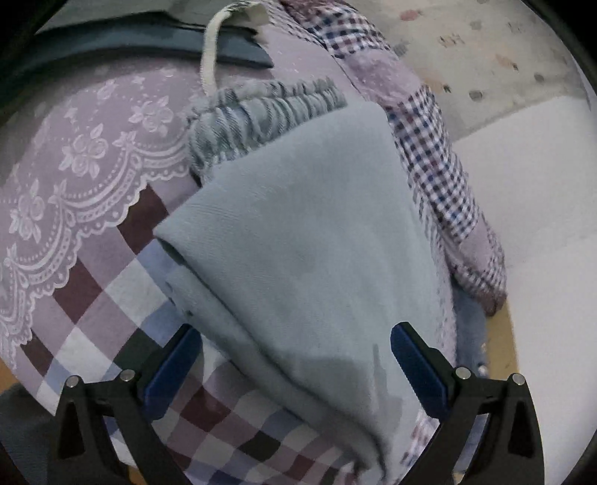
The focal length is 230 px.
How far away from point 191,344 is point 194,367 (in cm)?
1.1

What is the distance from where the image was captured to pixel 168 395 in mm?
65

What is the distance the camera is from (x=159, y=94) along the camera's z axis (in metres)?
0.087

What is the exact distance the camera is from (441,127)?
0.699 metres

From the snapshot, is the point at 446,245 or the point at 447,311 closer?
the point at 447,311

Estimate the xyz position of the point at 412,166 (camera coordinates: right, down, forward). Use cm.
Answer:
(45.5, -35.5, 74.6)

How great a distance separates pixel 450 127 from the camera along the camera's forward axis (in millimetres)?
905

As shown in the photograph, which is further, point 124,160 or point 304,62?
point 304,62

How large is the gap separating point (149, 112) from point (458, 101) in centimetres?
144.5

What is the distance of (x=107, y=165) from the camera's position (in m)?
0.066

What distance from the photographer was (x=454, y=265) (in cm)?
92.8

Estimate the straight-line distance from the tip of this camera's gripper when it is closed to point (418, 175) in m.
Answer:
0.870

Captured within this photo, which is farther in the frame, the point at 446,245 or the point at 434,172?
the point at 446,245

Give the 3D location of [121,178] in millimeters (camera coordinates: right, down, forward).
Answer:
(-71, -33, 71)

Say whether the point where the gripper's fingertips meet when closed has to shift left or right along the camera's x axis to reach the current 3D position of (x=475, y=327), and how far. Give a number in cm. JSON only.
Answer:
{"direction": "right", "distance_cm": 94.8}

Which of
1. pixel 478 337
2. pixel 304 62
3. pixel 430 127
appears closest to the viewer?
pixel 304 62

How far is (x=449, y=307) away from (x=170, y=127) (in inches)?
39.17

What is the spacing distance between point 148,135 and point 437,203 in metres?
0.978

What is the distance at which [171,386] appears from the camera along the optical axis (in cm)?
6.8

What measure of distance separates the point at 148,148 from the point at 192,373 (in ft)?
0.337

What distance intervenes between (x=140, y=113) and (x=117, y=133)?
1.9cm

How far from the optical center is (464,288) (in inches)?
39.24

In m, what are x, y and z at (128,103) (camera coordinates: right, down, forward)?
(-0.083, -0.079, 0.073)

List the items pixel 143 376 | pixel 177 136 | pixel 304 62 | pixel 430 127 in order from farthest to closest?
pixel 430 127 → pixel 304 62 → pixel 177 136 → pixel 143 376

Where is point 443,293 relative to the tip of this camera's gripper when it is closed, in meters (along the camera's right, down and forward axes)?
(0.501, 0.079, 0.514)

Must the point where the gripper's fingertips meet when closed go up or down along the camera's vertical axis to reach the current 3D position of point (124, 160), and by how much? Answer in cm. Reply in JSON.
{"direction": "up", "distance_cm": 7.7}

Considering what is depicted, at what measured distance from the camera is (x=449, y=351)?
0.601 metres
